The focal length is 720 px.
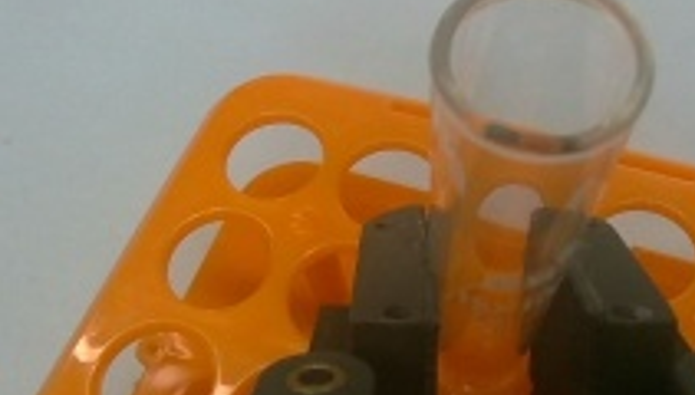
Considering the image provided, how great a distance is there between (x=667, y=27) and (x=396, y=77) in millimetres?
80

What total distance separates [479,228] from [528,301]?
15mm

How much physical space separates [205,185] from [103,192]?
73 mm

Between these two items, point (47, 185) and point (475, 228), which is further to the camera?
point (47, 185)

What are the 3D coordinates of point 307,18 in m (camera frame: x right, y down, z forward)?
(-0.011, -0.053, 0.225)

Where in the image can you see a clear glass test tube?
(535, 60)

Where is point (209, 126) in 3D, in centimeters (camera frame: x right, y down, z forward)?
(-2.6, -1.3, 14.3)

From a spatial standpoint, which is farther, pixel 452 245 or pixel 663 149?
pixel 663 149

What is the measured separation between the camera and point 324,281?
12.4 cm

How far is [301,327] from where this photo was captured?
0.385 ft

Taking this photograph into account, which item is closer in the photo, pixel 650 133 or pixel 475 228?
pixel 475 228

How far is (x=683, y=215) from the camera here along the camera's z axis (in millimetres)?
117

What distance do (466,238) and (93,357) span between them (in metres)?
0.07

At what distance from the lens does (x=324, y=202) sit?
12.9 centimetres

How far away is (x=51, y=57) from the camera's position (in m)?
0.23

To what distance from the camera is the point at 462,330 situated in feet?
0.29

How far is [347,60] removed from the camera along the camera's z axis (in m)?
0.21

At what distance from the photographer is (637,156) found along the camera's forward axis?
0.13 metres
